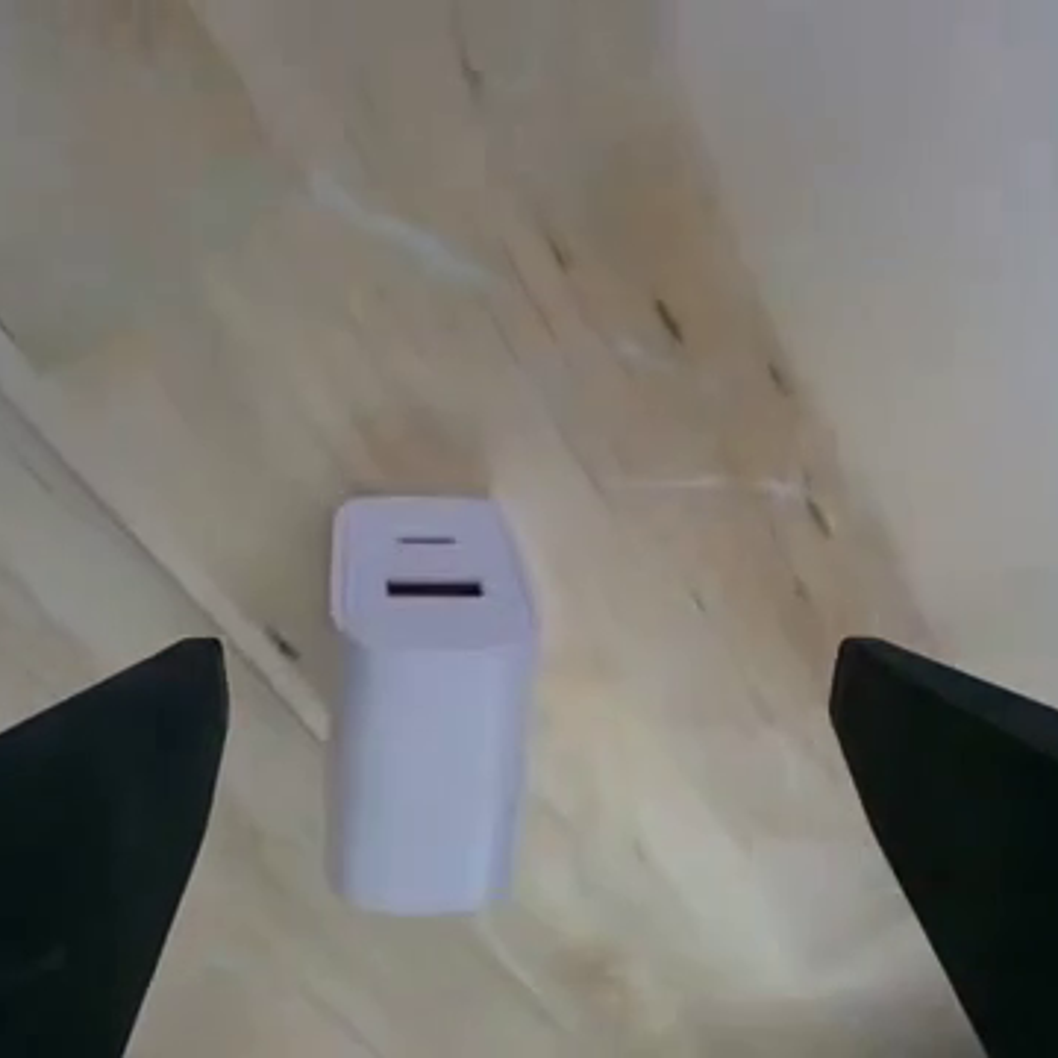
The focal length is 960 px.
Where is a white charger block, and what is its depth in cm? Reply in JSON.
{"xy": [421, 706], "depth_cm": 12.1}
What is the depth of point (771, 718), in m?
0.18
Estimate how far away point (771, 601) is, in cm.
17.1
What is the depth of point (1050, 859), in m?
0.07
